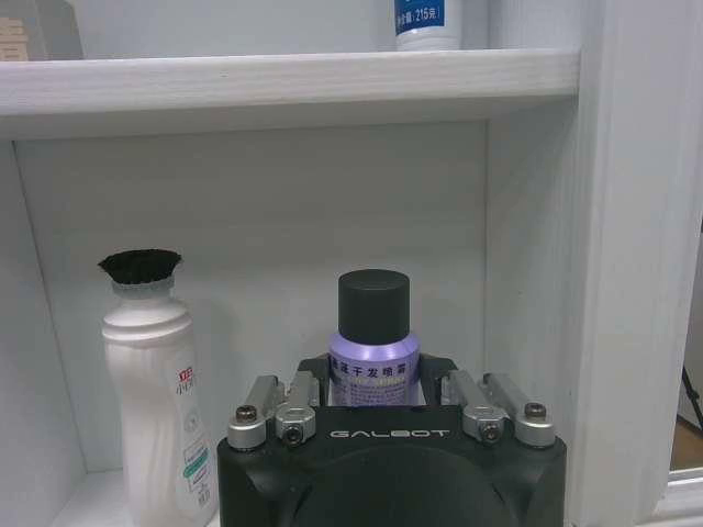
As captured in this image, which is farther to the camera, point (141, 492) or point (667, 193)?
point (141, 492)

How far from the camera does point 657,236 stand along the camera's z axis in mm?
163

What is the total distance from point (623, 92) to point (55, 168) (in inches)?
10.76

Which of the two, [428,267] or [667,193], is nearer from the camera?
[667,193]

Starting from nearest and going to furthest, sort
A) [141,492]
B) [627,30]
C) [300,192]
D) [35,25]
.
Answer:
1. [627,30]
2. [35,25]
3. [141,492]
4. [300,192]

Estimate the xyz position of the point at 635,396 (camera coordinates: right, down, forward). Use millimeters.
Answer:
(116, 53, 176)

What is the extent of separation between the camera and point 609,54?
0.150 metres

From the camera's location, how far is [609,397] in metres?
0.175

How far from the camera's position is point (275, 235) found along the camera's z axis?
0.830 feet

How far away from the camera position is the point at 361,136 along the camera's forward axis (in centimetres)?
24.5

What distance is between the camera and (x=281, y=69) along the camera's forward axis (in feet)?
0.502

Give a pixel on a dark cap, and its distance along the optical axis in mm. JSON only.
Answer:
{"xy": [374, 338], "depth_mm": 195}

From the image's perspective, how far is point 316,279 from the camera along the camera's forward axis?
0.261 metres

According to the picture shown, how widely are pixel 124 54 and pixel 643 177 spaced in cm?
24.9

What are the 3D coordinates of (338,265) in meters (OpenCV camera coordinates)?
(-0.009, -0.002, 0.259)

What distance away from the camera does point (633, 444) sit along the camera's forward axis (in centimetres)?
18.0

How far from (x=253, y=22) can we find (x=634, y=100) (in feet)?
0.608

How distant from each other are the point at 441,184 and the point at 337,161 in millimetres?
63
